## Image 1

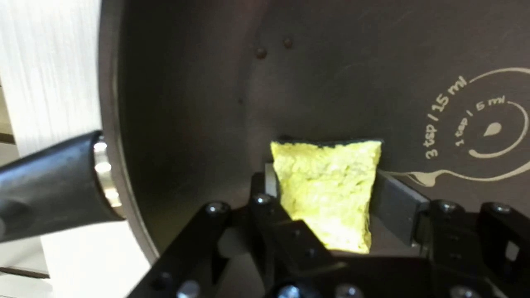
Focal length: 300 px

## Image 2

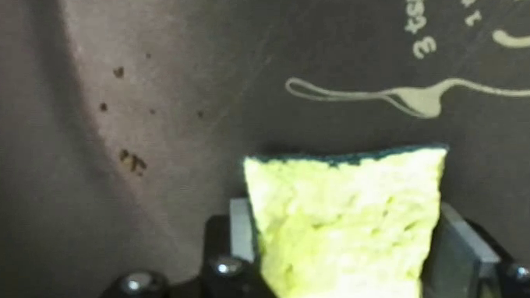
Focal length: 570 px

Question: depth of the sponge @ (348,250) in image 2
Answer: 0.150 metres.

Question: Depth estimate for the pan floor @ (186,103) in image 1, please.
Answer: 0.142 metres.

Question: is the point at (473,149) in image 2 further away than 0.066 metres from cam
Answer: Yes.

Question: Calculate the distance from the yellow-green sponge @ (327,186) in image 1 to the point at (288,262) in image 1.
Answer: 0.072 metres.

